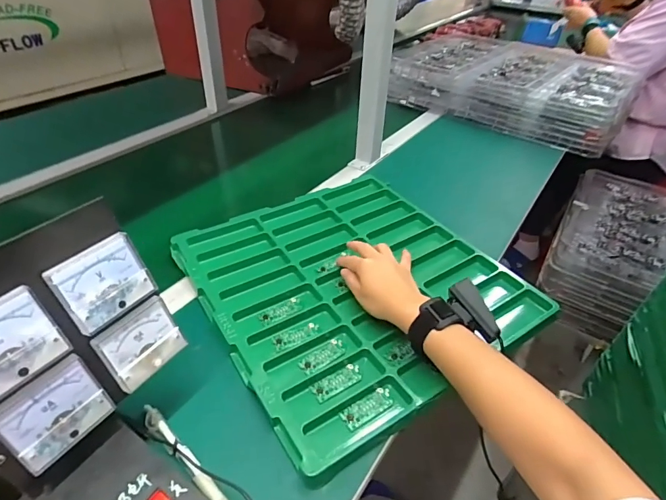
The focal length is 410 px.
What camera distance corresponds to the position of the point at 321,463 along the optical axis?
35.8cm

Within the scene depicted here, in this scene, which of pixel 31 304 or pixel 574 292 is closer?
pixel 31 304

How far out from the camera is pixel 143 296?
13.69 inches

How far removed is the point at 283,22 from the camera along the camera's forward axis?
56.29 inches

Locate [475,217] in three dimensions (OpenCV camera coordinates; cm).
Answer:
(25.4, -5.8, 73.4)

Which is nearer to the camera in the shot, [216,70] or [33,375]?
[33,375]

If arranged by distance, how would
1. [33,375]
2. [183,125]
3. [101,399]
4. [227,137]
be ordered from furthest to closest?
[227,137] > [183,125] > [101,399] > [33,375]

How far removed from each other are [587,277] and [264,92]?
890mm

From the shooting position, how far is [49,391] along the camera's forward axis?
302 mm

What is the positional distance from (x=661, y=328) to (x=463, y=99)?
0.687 m

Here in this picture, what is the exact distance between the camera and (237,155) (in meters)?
1.080

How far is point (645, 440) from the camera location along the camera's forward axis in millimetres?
535

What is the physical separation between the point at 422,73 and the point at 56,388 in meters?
1.027

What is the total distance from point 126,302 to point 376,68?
0.599 metres

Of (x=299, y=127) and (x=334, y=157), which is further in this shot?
(x=299, y=127)

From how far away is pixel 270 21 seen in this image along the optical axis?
4.704 feet

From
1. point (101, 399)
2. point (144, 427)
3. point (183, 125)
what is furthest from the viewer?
point (183, 125)

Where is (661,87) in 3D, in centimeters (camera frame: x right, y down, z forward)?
(105.2, -52.2, 131.7)

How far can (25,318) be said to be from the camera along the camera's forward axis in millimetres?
286

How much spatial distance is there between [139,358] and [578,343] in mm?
1224

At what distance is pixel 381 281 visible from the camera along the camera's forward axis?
1.592 ft

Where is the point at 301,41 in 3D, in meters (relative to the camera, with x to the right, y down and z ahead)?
(-0.111, -0.736, 1.453)

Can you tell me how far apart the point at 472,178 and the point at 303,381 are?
23.07 inches
